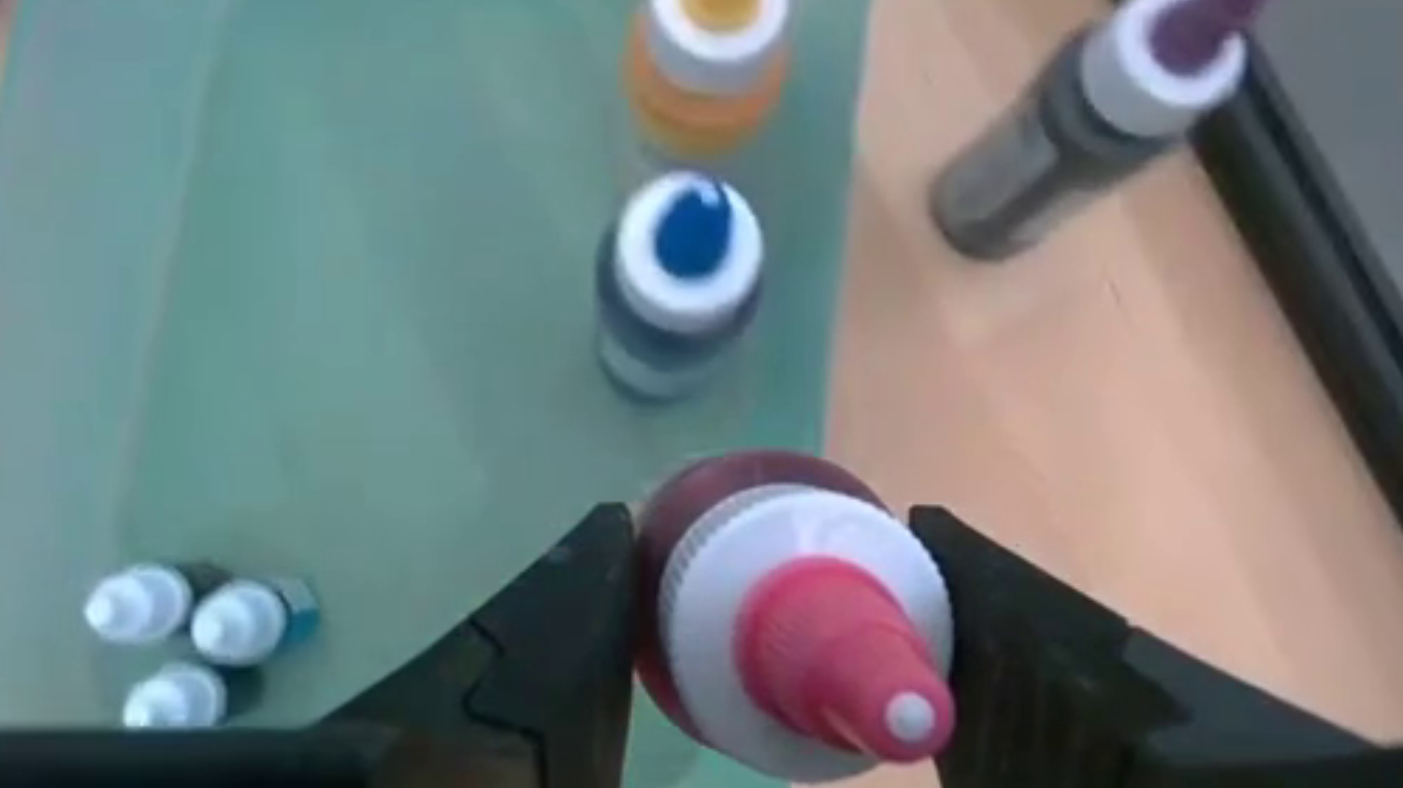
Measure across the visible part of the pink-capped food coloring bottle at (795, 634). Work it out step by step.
True span ≈ 3.6 cm
Opposite edges: (795, 452), (795, 780)
Span in pixels = 780 − 452 = 328 px
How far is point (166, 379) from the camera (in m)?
0.254
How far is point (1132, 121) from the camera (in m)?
0.191
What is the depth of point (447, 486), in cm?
25.6
